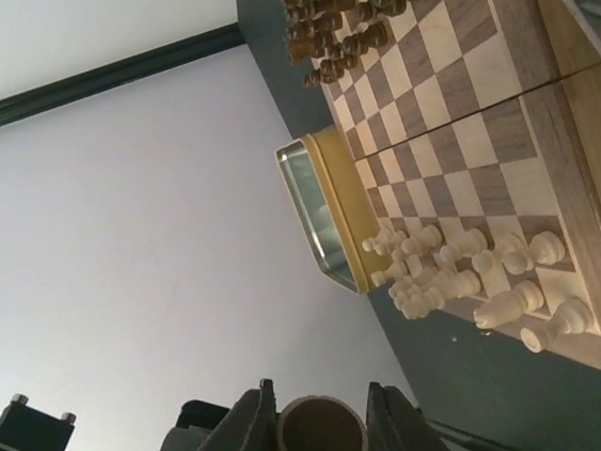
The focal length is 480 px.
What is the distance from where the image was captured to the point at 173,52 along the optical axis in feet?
2.856

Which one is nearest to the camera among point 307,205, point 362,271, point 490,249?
point 490,249

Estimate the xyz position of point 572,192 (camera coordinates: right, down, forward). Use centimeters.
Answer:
(12.0, -1.4, 21.0)

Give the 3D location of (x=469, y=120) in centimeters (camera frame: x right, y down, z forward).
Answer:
(9.2, -5.7, 26.1)

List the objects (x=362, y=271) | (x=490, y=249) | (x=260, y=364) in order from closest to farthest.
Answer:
1. (x=490, y=249)
2. (x=362, y=271)
3. (x=260, y=364)

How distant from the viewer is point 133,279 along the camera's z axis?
78.5 cm

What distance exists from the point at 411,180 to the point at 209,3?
0.623 metres

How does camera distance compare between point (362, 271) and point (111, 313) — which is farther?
point (111, 313)

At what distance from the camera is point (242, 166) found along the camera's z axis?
845 mm

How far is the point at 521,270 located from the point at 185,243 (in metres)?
0.649

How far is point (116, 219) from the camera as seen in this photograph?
0.809 m

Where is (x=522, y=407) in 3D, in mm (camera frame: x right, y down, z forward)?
(181, 148, 382)

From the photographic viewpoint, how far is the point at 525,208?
24.5 cm

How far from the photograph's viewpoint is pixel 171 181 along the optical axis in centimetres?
83.2

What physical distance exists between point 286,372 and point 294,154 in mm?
346

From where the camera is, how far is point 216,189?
833 mm

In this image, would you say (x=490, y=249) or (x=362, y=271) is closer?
(x=490, y=249)

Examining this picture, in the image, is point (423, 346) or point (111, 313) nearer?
point (423, 346)

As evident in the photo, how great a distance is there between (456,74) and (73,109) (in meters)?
0.778

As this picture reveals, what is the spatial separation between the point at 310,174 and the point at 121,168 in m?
0.361

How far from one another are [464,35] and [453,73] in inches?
0.94

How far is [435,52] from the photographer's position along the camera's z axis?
0.268 metres

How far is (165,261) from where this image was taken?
0.795m
